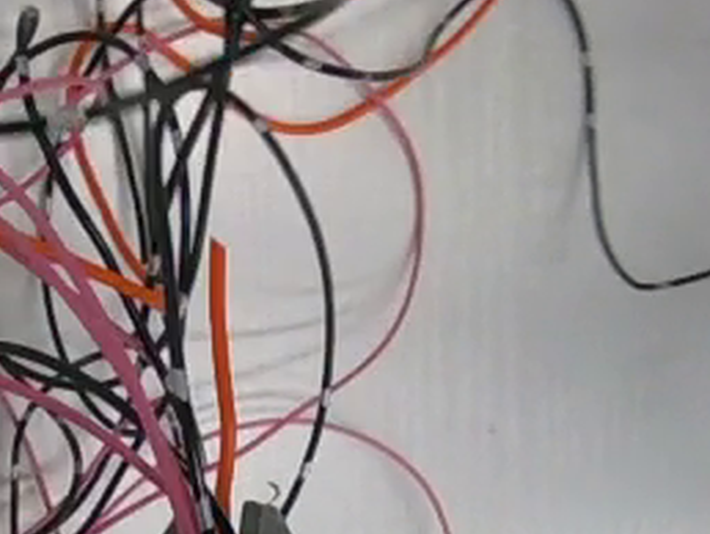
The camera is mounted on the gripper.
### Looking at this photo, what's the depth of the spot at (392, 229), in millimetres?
The camera is 225 mm from the spot at (392, 229).

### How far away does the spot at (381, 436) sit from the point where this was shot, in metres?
Around 0.233 m.

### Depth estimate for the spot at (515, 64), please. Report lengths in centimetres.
That's 23.1 cm.

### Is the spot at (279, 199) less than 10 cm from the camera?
Nope.

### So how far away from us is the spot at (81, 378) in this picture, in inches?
About 7.8 in.

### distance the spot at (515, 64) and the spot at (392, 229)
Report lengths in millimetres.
Close to 42 mm.

